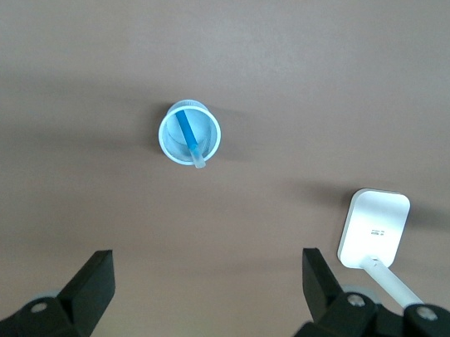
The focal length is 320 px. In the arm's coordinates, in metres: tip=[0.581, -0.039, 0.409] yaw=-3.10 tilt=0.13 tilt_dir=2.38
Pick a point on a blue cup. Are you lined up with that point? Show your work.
Blue cup: pixel (190, 133)
Spot straight below the gripper: (199, 125)
Error right in the picture ≈ -0.015 m
Error up in the picture ≈ -0.001 m
Picture right, in the arm's axes = (cos(yaw), sin(yaw)) = (cos(-3.10), sin(-3.10)) = (-0.999, -0.042)
Picture up, in the arm's axes = (-sin(yaw), cos(yaw)) = (0.042, -0.999)
Move = error right · picture right + error up · picture up = -0.015 · (-0.999, -0.042) + (-0.001) · (0.042, -0.999) = (0.015, 0.002) m
Goal = tip + move = (0.581, -0.039) + (0.015, 0.002) = (0.596, -0.037) m
Length of the move = √(0.015² + 0.002²) = 0.015 m
Lined up (within 0.02 m)? 0.015 < 0.02, so yes
